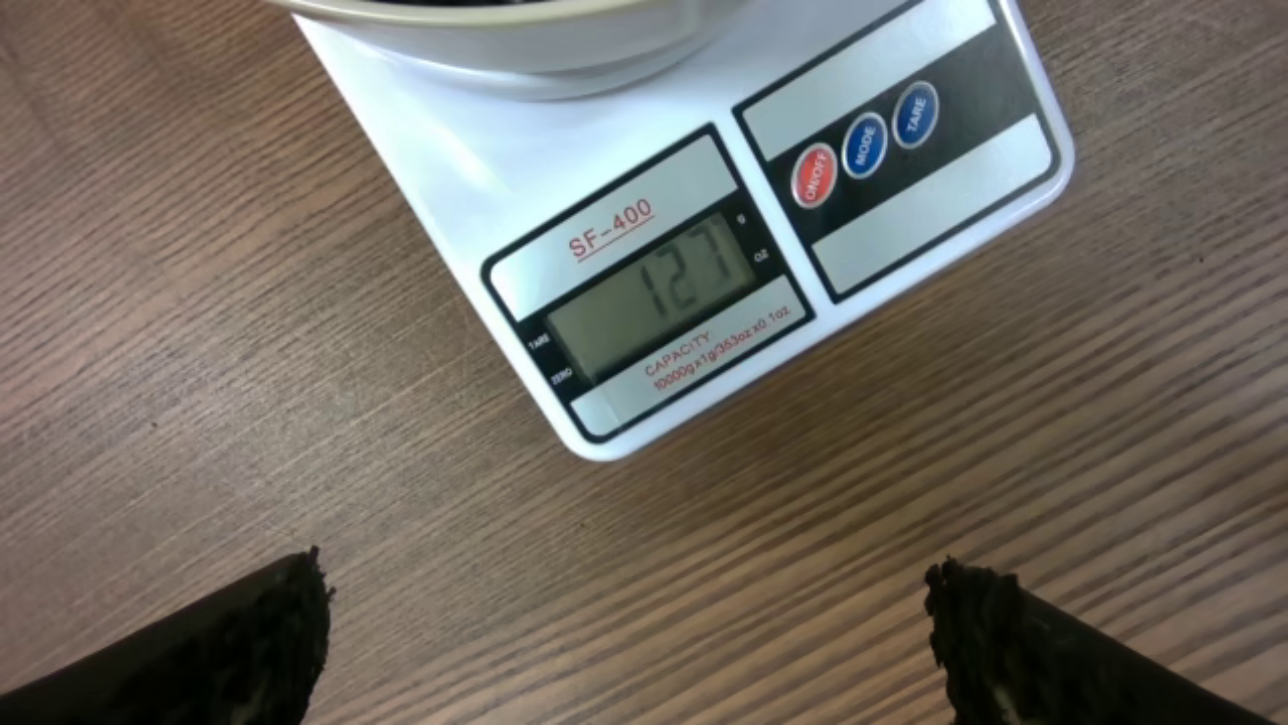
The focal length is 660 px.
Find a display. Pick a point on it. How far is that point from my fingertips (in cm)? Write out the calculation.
Where the fingertips would meet: pixel (640, 595), depth ~ 9.5 cm
Display: pixel (636, 309), depth ~ 16.4 cm
Ahead = object depth - fingertip depth = 16.4 - 9.5 = 6.9 cm
Right of the fingertips ~ -0.2 cm
Down from the fingertips ~ -4.8 cm
Total distance = sqrt(ahead**2 + right**2 + down**2) = sqrt(6.9**2 + (-0.2)**2 + (-4.8)**2) = 8.4 cm
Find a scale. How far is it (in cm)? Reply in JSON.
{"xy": [677, 220], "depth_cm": 16.1}
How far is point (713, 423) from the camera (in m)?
0.19
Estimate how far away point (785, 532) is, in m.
0.19
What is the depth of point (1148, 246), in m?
0.18
